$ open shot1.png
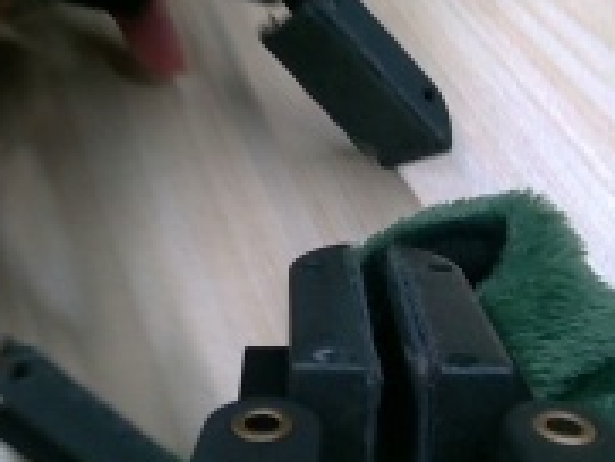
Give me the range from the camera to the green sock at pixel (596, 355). around 85 millimeters
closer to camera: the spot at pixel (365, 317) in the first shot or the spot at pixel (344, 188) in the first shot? the spot at pixel (365, 317) in the first shot
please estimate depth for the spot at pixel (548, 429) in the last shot around 68 millimeters
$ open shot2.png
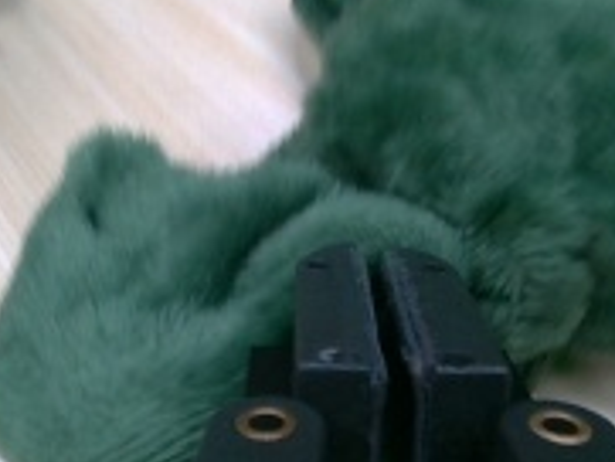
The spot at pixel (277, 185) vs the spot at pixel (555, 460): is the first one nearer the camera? no
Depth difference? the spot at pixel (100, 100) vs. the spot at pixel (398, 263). around 106 millimeters
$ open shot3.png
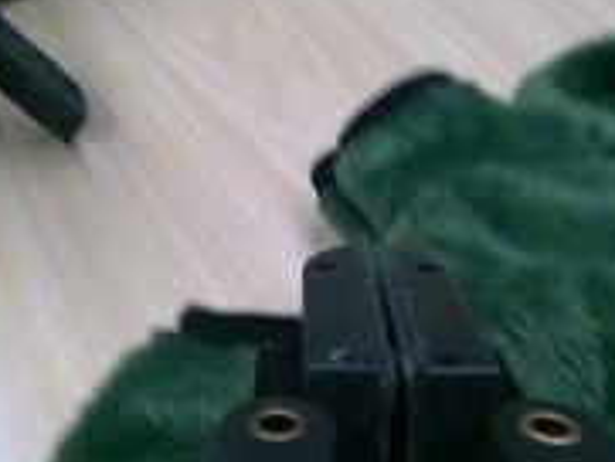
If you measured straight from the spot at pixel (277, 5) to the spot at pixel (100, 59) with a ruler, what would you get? around 73 millimeters
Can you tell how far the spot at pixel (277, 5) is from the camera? around 297 millimeters
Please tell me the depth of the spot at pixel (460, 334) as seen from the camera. around 79 millimeters
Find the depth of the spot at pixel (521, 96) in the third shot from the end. around 176 millimeters
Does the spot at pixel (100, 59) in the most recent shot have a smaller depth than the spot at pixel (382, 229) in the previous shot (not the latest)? no
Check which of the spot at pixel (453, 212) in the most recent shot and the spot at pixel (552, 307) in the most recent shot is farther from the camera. the spot at pixel (453, 212) in the most recent shot
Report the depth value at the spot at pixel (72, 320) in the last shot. around 208 millimeters
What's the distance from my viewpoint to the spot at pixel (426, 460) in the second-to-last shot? around 73 millimeters
